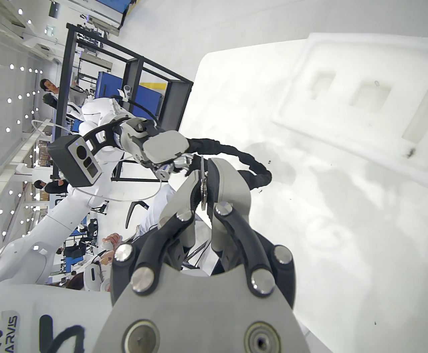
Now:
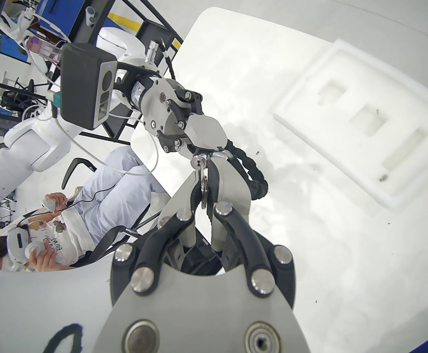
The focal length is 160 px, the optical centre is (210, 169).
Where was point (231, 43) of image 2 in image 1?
[227, 76]
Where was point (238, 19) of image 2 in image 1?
[228, 54]
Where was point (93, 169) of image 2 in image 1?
[147, 208]
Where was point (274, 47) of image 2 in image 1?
[261, 65]
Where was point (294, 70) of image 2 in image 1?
[284, 76]
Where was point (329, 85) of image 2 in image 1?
[317, 77]
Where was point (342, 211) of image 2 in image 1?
[377, 203]
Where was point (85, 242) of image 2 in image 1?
hidden
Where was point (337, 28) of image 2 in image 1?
[341, 18]
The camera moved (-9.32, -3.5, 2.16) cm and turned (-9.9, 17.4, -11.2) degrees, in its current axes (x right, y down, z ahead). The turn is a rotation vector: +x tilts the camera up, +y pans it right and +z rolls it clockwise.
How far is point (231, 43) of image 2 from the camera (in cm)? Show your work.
In image 1: (227, 76)
Lens distortion: too large to triangulate
Depth ~ 47.8 cm
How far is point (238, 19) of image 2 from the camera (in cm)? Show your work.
In image 1: (228, 54)
Lens distortion: too large to triangulate
Depth ~ 47.1 cm
